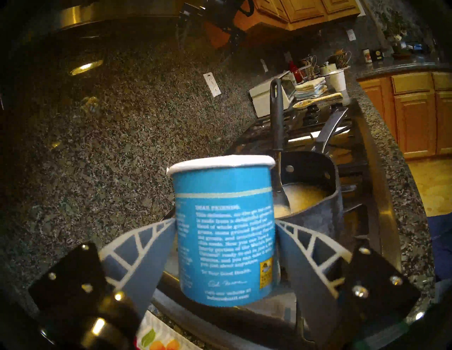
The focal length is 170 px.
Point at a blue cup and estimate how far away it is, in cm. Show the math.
Pixel: (225, 220)
Edges: (219, 156), (237, 305)
Size in the image = √((237 - 219)² + (305 - 156)²) = 150 px
Real size ≈ 7.9 cm
Depth = focal length · real size / size in the image = 170 · 7.9 / 150 = 9.0 cm
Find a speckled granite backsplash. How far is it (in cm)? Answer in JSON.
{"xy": [93, 141], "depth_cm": 40.0}
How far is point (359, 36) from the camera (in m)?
1.244
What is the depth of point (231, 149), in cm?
73.9
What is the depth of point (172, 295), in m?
0.257
